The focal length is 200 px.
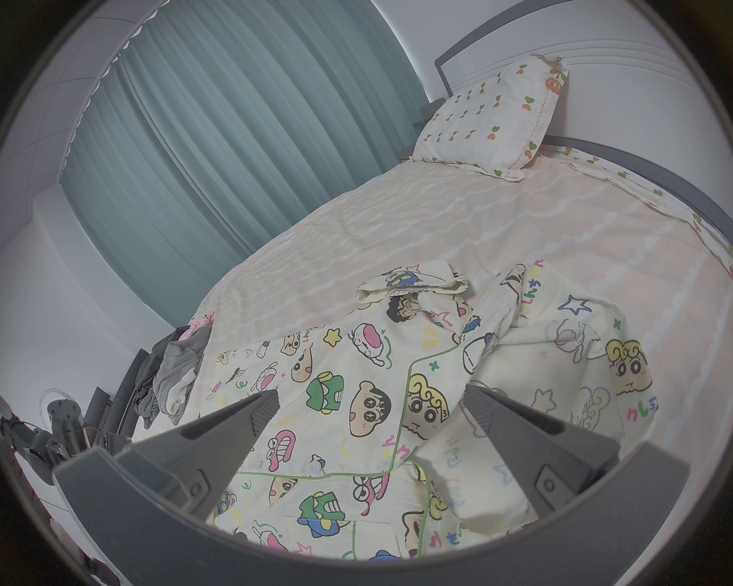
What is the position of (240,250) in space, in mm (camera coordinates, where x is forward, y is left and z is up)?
(1408, 1009, 343)

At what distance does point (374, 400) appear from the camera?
0.554ft

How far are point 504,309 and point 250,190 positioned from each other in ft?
5.176

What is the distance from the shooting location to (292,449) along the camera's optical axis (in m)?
0.169

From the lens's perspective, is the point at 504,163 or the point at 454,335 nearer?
the point at 454,335

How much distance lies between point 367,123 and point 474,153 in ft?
3.264

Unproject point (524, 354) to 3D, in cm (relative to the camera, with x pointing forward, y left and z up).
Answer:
(13.6, -13.5, -5.3)

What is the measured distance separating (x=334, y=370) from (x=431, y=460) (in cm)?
13.3

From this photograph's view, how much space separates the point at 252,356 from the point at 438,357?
32.0 cm

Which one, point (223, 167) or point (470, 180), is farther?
point (223, 167)

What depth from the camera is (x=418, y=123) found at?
1.019 m

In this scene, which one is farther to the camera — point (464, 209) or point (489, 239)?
point (464, 209)

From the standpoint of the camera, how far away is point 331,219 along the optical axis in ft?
2.400

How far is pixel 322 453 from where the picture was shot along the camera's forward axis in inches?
6.11

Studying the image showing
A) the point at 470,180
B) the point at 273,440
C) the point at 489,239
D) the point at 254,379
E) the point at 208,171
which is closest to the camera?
the point at 273,440

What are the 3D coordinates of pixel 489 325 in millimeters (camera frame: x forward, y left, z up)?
(128, -90, -23)

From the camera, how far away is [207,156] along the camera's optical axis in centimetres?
95.5

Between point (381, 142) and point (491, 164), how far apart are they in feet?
3.443

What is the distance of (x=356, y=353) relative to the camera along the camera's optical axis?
0.697 ft

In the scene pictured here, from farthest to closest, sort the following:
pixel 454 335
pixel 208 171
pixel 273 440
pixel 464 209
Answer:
pixel 208 171 > pixel 464 209 > pixel 273 440 > pixel 454 335

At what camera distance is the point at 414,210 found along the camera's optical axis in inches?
17.16

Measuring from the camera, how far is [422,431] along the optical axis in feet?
0.397

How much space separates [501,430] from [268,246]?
1.194 m
